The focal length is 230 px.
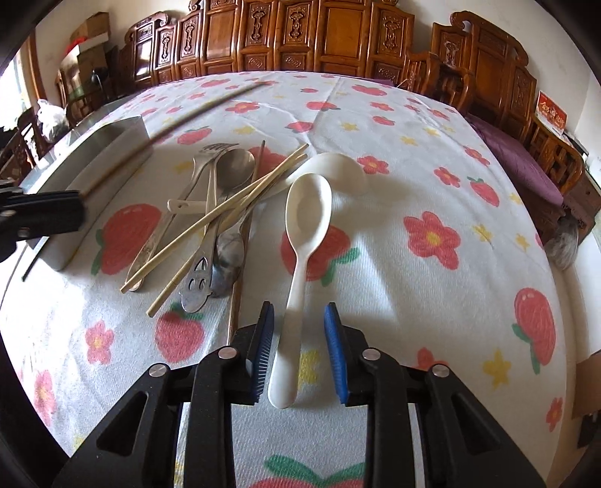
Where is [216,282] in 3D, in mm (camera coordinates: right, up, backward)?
(-48, -17, -129)

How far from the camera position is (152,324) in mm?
121

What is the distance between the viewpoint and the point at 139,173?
21.5 cm

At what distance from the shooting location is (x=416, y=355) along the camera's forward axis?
114 mm

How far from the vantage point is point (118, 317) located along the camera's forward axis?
0.121m

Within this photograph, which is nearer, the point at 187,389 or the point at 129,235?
the point at 187,389

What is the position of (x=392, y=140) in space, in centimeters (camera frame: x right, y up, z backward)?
(11.9, 14.5, -25.5)

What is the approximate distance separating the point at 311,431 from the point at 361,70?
4.276 feet

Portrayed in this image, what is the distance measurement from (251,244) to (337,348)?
0.317 feet

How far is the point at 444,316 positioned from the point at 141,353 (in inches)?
7.75

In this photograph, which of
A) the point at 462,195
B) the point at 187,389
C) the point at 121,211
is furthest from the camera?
the point at 462,195

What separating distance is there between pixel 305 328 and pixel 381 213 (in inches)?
4.32

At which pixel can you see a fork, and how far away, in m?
(210, 153), 0.188 m

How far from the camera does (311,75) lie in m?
0.465

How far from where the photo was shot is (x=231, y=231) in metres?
0.153

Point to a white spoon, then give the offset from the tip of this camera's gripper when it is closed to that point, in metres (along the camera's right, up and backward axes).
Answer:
(307, 210), offset (0.005, 0.067, -0.032)

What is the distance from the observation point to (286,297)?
13.6 centimetres

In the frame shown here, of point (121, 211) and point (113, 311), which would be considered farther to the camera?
point (121, 211)

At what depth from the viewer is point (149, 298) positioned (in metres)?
0.131

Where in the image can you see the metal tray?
[101,157]
